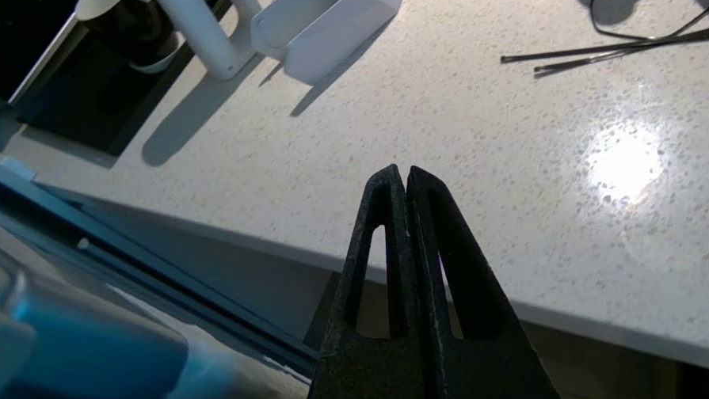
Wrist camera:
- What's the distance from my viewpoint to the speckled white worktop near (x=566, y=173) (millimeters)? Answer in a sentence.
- Looking through the camera, the speckled white worktop near (x=566, y=173) is about 388 millimeters away.
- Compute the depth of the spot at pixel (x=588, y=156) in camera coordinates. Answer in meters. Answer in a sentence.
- From the viewpoint of this photo, the spot at pixel (x=588, y=156) is 0.39 meters away.
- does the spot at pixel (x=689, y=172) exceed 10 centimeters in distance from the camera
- yes
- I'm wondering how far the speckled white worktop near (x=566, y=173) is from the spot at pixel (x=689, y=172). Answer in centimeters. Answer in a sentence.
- The distance separating the spot at pixel (x=689, y=172) and the speckled white worktop near (x=566, y=173) is roughly 8 centimeters.
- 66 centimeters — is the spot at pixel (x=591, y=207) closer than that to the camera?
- yes
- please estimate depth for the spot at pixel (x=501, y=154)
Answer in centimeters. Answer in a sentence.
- Looking through the camera, the spot at pixel (x=501, y=154) is about 41 centimeters away.
